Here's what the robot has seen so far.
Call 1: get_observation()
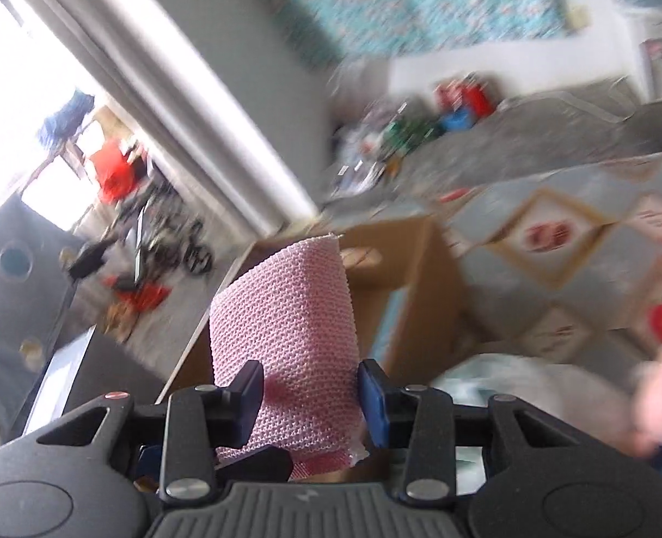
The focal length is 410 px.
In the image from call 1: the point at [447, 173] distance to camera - 5 ft
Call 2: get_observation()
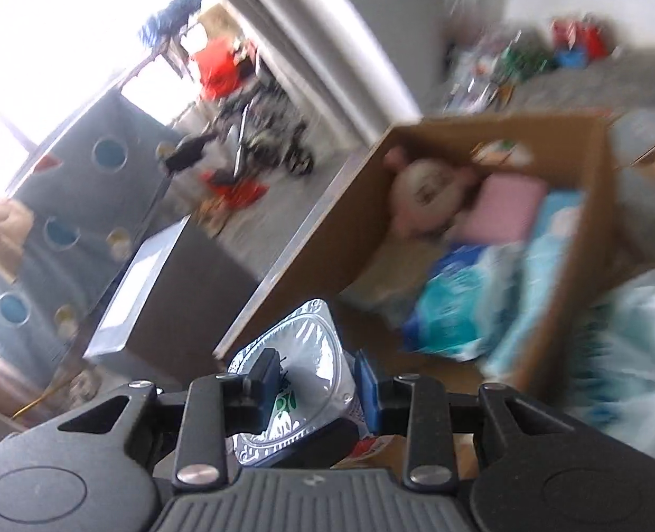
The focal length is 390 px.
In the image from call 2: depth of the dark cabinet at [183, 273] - 4 ft
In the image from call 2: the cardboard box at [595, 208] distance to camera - 1 ft
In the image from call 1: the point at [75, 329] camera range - 7 ft
